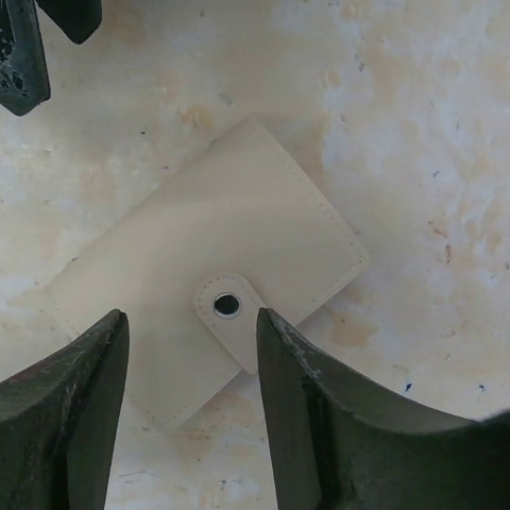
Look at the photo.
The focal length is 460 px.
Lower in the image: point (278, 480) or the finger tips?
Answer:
In the image, point (278, 480) appears lower than the finger tips.
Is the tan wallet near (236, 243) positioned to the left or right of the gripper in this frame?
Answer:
Going by the photo, right.
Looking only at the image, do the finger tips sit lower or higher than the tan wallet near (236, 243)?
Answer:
In the image, the finger tips appear lower than the tan wallet near (236, 243).
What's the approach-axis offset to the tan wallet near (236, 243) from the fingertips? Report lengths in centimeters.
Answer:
3.5 cm ahead.
